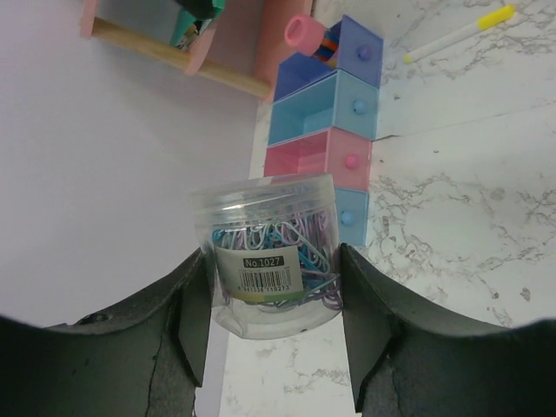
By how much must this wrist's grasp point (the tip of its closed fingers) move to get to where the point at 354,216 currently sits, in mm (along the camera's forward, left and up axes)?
(287, -92, 10)

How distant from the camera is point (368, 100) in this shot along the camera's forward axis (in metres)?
0.459

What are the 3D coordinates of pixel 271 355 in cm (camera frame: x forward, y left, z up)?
(59.9, 2.0, -25.8)

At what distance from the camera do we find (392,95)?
0.449 m

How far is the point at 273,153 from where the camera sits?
1.869 ft

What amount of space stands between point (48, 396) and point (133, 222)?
2.130ft

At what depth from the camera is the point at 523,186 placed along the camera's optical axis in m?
0.304

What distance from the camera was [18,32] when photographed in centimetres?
54.4

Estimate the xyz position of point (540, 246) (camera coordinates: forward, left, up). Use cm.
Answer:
(28.7, -22.0, -3.1)

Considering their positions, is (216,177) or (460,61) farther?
(216,177)

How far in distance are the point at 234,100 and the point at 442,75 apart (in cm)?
47.7

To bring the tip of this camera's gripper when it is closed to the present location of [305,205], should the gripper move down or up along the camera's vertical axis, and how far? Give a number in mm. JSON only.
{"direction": "up", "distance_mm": 20}

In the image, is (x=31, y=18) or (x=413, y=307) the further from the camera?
(x=31, y=18)

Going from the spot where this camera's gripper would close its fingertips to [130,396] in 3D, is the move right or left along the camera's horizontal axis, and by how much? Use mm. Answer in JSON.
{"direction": "left", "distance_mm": 28}

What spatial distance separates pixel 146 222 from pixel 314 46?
444 millimetres

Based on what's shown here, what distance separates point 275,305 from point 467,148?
1.056 feet

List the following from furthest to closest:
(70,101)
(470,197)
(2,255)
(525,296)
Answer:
(70,101)
(2,255)
(470,197)
(525,296)

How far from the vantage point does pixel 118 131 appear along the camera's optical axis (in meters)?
0.628

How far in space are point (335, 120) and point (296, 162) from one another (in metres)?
0.179

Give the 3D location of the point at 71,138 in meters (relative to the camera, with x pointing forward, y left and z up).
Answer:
(0.586, 0.367, 0.124)

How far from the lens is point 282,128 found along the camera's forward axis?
1.888 ft

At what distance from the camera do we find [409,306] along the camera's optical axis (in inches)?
3.20

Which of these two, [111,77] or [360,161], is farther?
[111,77]

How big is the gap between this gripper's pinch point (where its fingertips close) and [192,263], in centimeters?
4.2

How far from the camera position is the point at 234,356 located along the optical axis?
713 millimetres

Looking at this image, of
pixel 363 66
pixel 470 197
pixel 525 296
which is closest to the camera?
pixel 525 296

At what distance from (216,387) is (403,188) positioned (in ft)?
1.959
